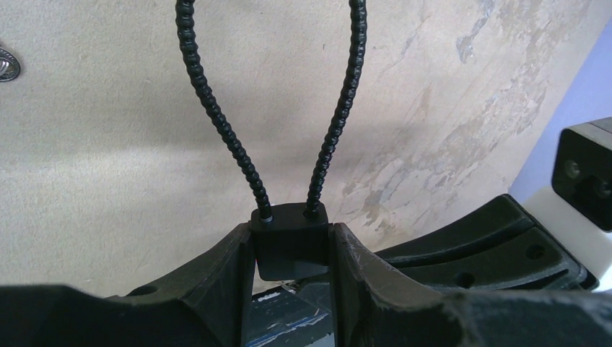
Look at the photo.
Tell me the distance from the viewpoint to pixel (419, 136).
approximately 31.5 centimeters
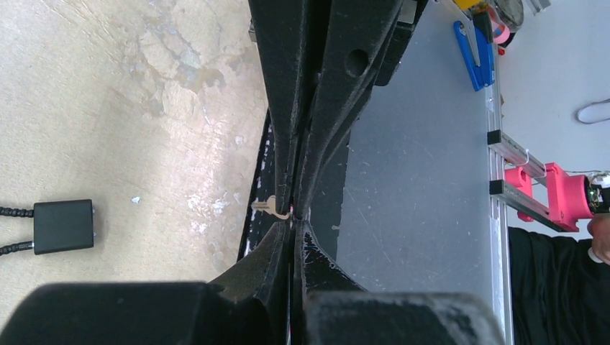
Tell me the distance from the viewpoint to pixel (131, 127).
approximately 25.2 centimeters
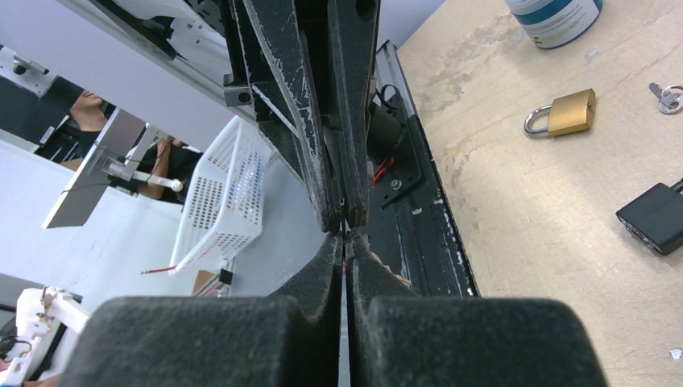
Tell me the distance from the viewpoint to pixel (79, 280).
approximately 218.2 centimeters
